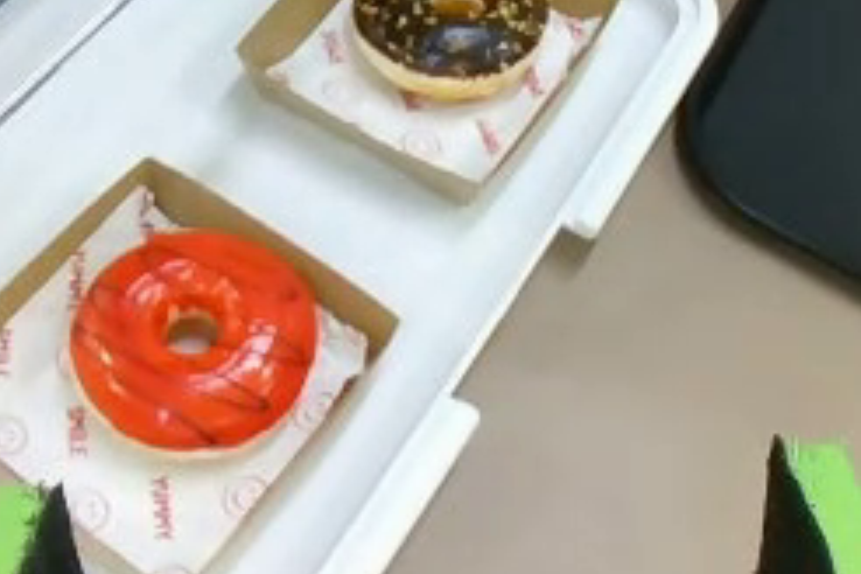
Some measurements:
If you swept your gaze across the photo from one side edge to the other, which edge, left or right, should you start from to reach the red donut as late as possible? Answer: right
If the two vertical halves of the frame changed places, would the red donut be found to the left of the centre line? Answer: no
